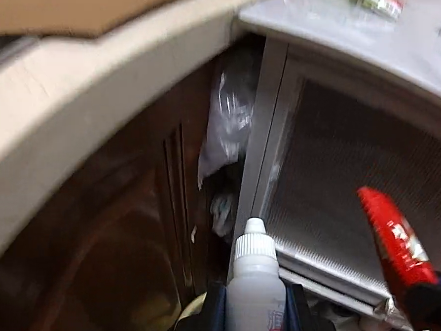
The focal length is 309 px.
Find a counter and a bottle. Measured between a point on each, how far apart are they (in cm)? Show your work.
Counter: pixel (19, 108), depth ≈ 9.7 cm
Bottle: pixel (254, 296), depth ≈ 10.9 cm
Offset across the image ≈ 12.6 cm
Depth offset = 10.9 - 9.7 = 1.2 cm
Distance = √(offset across the image² + depth offset²) = √(12.6² + 1.2²) = 12.7 cm
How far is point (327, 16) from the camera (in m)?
0.23
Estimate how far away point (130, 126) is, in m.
0.17
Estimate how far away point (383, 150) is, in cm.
24.6
